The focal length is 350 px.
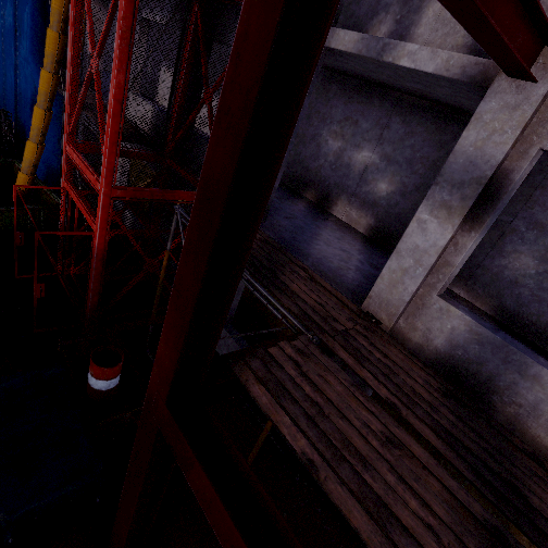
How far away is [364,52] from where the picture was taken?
5.94 metres

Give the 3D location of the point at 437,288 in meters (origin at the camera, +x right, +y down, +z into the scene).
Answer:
(2.43, 0.22, 5.29)

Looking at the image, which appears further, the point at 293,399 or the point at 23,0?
the point at 23,0

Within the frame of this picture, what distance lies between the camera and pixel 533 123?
171 inches

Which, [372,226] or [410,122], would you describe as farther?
[372,226]

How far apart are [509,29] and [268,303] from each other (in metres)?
4.04

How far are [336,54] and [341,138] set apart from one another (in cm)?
389

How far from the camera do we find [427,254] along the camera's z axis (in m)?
5.20

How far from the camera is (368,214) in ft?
34.2

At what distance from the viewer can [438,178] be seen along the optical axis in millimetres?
5005

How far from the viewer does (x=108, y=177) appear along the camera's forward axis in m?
6.46

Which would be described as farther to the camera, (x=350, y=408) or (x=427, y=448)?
(x=427, y=448)

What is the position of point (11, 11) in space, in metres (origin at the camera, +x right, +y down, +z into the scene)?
(-12.24, -12.22, 15.87)

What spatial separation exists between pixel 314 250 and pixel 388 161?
3.86 meters

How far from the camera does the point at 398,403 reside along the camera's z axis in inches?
162

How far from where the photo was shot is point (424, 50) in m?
5.28

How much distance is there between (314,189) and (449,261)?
7193 millimetres

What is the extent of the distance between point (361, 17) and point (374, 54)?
5635mm

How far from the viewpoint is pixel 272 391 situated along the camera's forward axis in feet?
11.7

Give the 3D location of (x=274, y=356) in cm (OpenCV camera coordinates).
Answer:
(0, 96, 405)

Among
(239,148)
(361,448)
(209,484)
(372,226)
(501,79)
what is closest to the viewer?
(239,148)

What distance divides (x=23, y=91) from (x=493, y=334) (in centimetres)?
2028

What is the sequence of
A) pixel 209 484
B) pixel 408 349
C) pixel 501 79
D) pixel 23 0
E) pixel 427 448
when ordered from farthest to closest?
1. pixel 23 0
2. pixel 427 448
3. pixel 408 349
4. pixel 501 79
5. pixel 209 484
